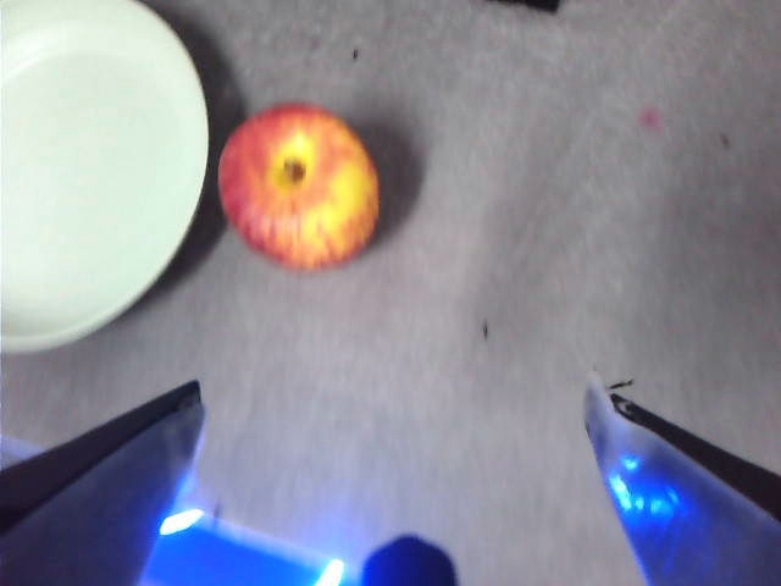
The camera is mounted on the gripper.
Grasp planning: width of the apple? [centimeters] roughly 6.6 cm
